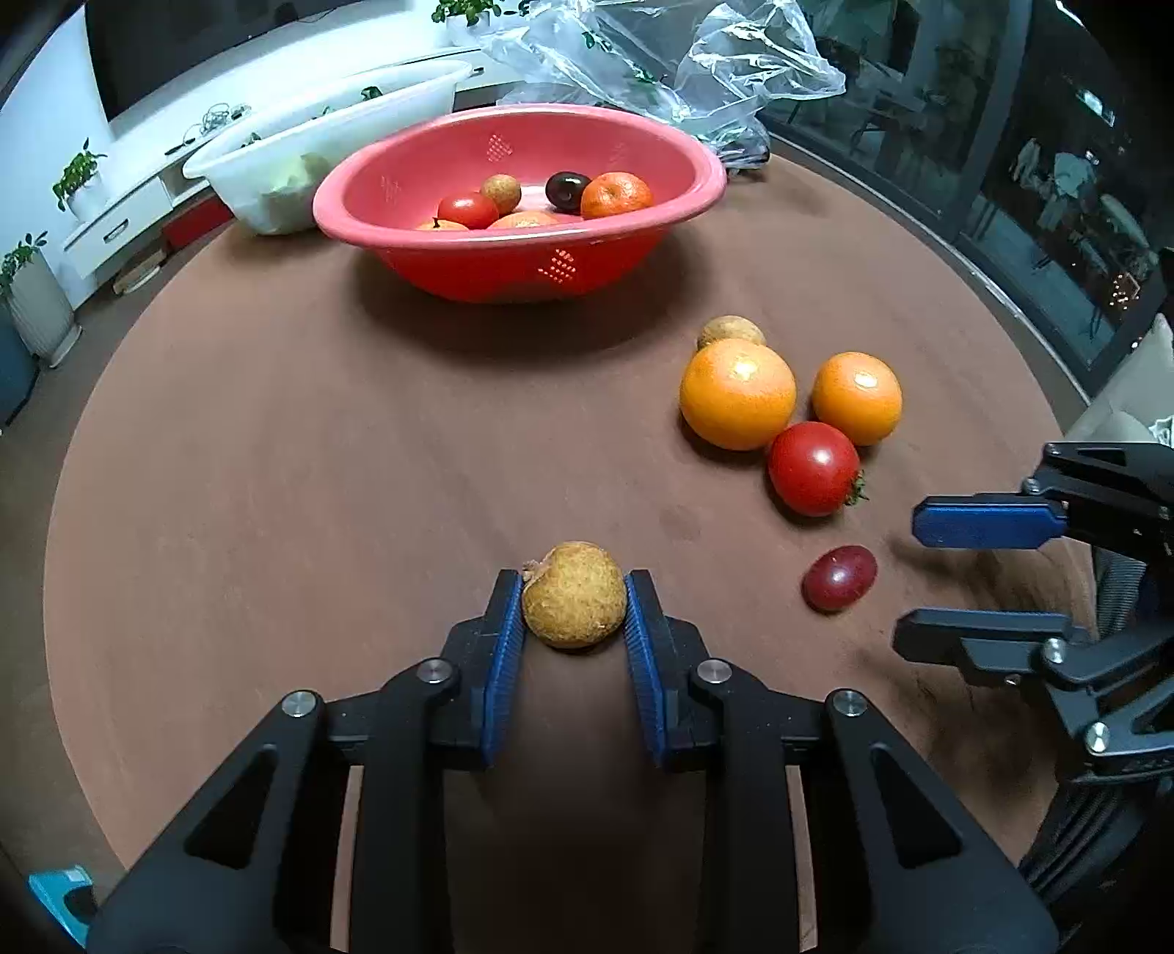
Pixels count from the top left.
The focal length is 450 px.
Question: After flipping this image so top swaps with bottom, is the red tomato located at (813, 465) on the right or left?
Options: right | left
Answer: right

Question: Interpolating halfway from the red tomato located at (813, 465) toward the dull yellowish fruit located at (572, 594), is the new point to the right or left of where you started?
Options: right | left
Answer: left

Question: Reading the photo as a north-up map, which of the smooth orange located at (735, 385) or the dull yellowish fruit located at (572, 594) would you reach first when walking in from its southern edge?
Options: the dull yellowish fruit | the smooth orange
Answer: the dull yellowish fruit

